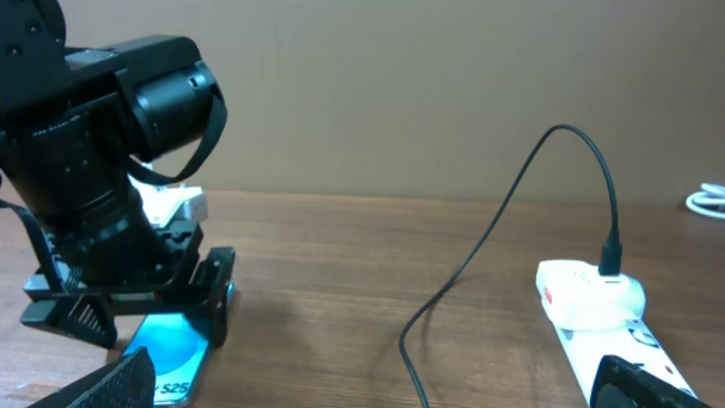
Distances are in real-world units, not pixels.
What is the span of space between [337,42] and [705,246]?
487mm

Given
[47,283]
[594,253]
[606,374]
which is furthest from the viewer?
[594,253]

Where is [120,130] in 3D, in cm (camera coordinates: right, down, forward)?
(-14.1, -4.3, 26.8)

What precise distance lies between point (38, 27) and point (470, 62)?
0.450m

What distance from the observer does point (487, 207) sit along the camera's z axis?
60.0 cm

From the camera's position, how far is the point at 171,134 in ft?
0.921

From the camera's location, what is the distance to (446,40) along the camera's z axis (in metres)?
0.549

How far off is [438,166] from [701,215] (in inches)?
13.16

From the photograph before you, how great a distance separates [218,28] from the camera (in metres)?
0.589

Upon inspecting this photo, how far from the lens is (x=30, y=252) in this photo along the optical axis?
0.531m

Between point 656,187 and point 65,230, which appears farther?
point 656,187

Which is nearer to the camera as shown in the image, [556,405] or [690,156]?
[556,405]

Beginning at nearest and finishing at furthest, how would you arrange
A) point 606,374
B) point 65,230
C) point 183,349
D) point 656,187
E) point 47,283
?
point 606,374, point 65,230, point 47,283, point 183,349, point 656,187

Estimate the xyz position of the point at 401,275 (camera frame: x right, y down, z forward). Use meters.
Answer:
(0.041, 0.073, 0.464)

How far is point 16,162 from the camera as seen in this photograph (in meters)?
0.246

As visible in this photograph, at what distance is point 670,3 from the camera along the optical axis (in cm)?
49.4

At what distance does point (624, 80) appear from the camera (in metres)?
0.535

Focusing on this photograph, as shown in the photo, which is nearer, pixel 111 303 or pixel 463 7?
pixel 111 303

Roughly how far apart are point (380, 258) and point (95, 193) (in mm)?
294

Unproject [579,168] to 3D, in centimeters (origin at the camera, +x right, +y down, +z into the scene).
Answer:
(28.3, -4.7, 58.7)

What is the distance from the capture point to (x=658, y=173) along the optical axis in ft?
1.879

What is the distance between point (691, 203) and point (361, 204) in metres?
0.425

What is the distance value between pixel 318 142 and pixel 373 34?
0.528 ft
